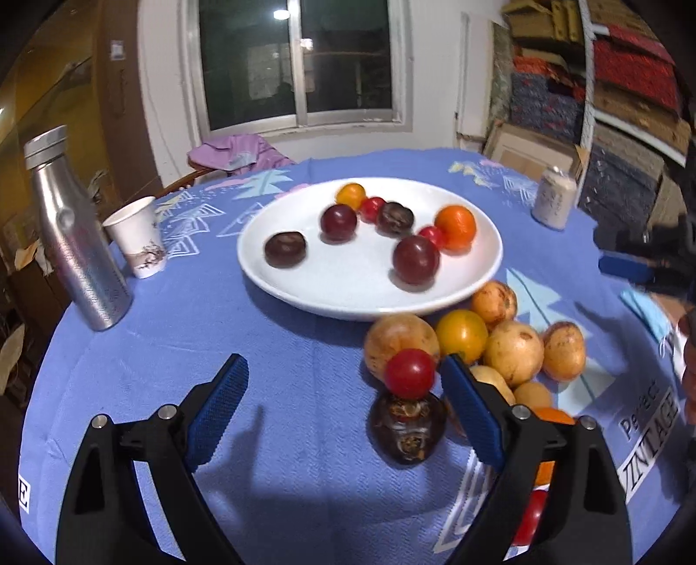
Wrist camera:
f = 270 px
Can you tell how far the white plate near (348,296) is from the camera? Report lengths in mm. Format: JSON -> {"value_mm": 216}
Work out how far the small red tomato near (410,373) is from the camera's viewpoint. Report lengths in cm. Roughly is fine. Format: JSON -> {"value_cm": 12}
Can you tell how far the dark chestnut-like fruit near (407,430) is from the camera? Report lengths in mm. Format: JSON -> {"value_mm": 118}
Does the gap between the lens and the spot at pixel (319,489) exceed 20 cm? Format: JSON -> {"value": false}
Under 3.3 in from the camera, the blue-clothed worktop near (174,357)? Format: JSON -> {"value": false}
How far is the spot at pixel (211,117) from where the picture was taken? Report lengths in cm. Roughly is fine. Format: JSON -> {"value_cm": 112}
